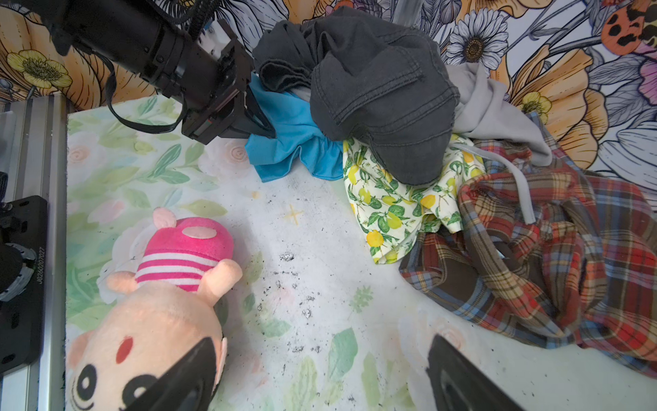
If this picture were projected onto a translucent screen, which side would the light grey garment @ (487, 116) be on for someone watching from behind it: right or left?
left

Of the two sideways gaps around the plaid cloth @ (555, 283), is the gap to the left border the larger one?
yes

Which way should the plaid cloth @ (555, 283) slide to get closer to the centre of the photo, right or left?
left

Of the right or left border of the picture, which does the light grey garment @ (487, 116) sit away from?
left

